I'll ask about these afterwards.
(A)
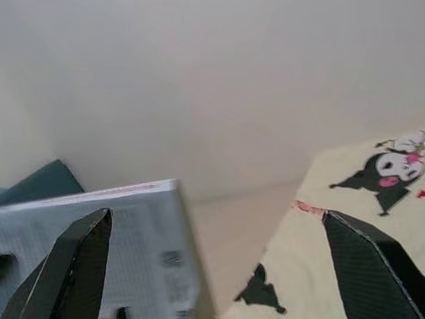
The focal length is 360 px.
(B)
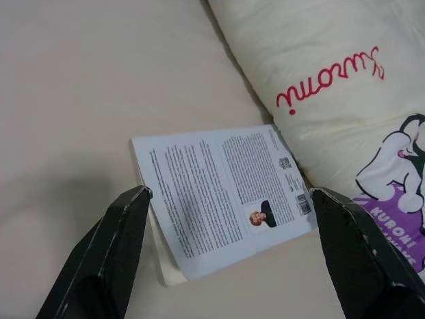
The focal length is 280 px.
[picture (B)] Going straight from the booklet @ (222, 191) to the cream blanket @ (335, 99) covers 16.5 cm.
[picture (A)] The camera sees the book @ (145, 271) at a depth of 28.6 cm.
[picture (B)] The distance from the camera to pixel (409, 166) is 30.7 cm.
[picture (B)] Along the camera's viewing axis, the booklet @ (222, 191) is 30.8 cm out.
